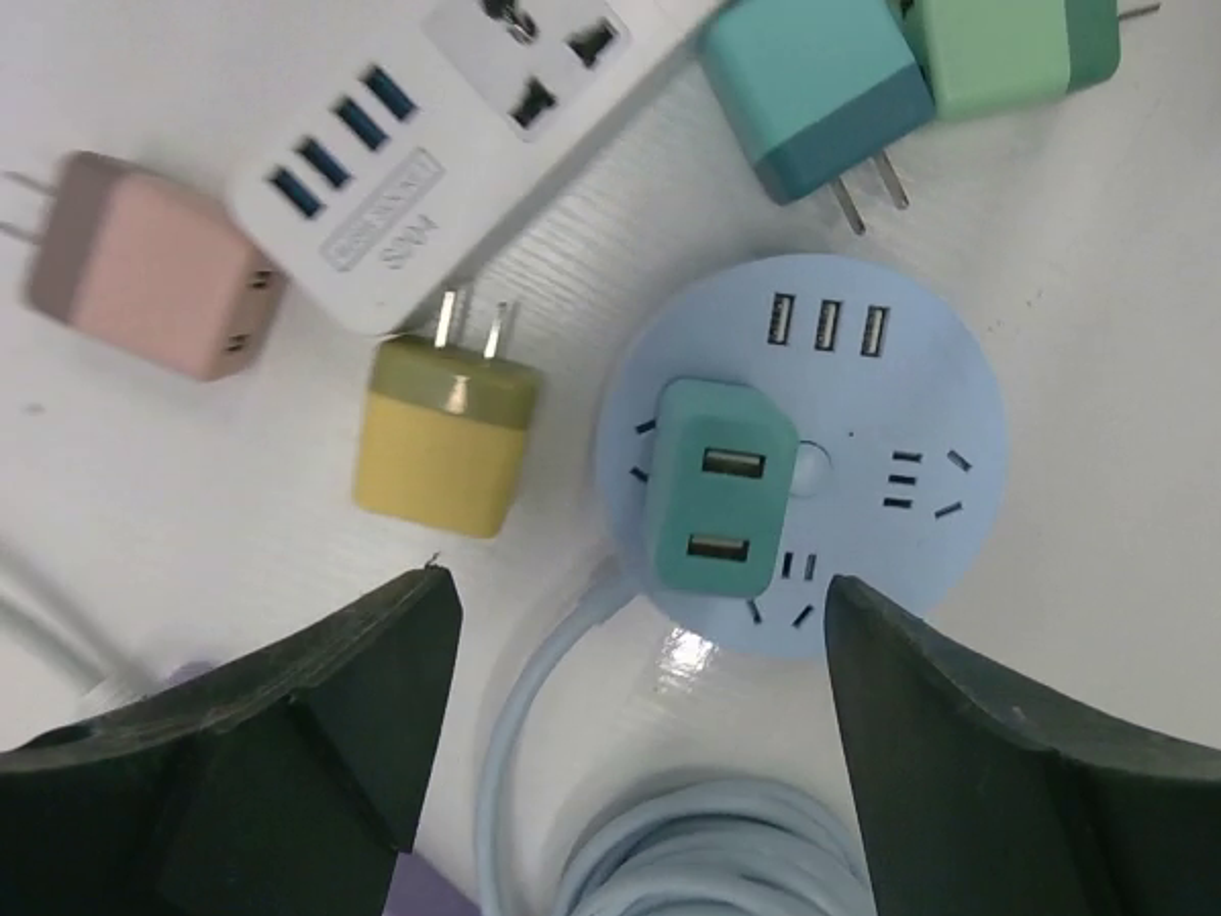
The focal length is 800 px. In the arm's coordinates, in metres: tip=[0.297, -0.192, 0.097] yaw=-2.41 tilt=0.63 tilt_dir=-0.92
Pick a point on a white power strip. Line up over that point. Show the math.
White power strip: pixel (456, 123)
Going straight down, the gripper lands at: (636, 537)
Error right in the image: about -0.040 m
Error up in the image: about 0.090 m
Image right, in the arm's axes = (cos(yaw), sin(yaw)) = (cos(-2.41), sin(-2.41)) = (-0.744, -0.668)
Image up, in the arm's axes = (-sin(yaw), cos(yaw)) = (0.668, -0.744)
Move = error right * image right + error up * image up = -0.040 * (-0.744, -0.668) + 0.090 * (0.668, -0.744) = (0.090, -0.040) m
Goal = tip + move = (0.297, -0.192) + (0.090, -0.040) = (0.387, -0.232) m
Length of the move = sqrt(0.090^2 + (-0.040)^2) = 0.098 m
Lined up before the move (within 0.02 m)? 0.098 >= 0.02, so no
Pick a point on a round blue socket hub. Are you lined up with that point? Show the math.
Round blue socket hub: pixel (883, 378)
Going straight down, the gripper lands at: (636, 537)
Error right in the image: about 0.062 m
Error up in the image: about 0.032 m
Image right, in the arm's axes = (cos(yaw), sin(yaw)) = (cos(-2.41), sin(-2.41)) = (-0.744, -0.668)
Image up, in the arm's axes = (-sin(yaw), cos(yaw)) = (0.668, -0.744)
Move = error right * image right + error up * image up = 0.062 * (-0.744, -0.668) + 0.032 * (0.668, -0.744) = (-0.025, -0.065) m
Goal = tip + move = (0.297, -0.192) + (-0.025, -0.065) = (0.272, -0.257) m
Length of the move = sqrt((-0.025)^2 + (-0.065)^2) = 0.070 m
Lined up (within 0.02 m)? 0.070 >= 0.02, so no
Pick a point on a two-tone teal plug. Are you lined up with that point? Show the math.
Two-tone teal plug: pixel (819, 82)
Going straight down, the gripper lands at: (636, 537)
Error right in the image: about 0.043 m
Error up in the image: about 0.101 m
Image right, in the arm's axes = (cos(yaw), sin(yaw)) = (cos(-2.41), sin(-2.41)) = (-0.744, -0.668)
Image up, in the arm's axes = (-sin(yaw), cos(yaw)) = (0.668, -0.744)
Move = error right * image right + error up * image up = 0.043 * (-0.744, -0.668) + 0.101 * (0.668, -0.744) = (0.035, -0.104) m
Goal = tip + move = (0.297, -0.192) + (0.035, -0.104) = (0.332, -0.296) m
Length of the move = sqrt(0.035^2 + (-0.104)^2) = 0.110 m
Lined up (within 0.02 m)? 0.110 >= 0.02, so no
